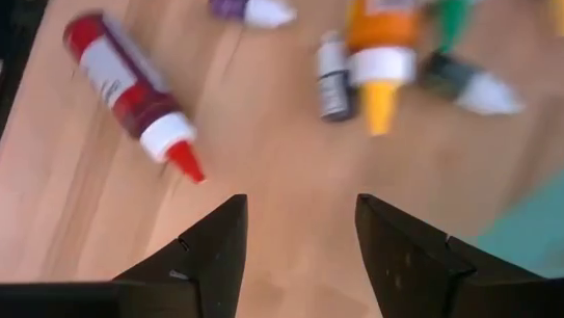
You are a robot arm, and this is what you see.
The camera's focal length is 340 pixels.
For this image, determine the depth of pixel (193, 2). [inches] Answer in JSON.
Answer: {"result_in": 8.5}
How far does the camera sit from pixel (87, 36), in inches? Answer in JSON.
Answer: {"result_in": 7.7}
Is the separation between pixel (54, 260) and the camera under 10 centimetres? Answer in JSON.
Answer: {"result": false}
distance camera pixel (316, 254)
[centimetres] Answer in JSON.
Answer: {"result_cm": 19.0}
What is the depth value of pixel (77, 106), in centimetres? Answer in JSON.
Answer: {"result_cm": 23.0}
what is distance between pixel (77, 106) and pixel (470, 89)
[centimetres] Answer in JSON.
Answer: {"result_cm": 24.2}
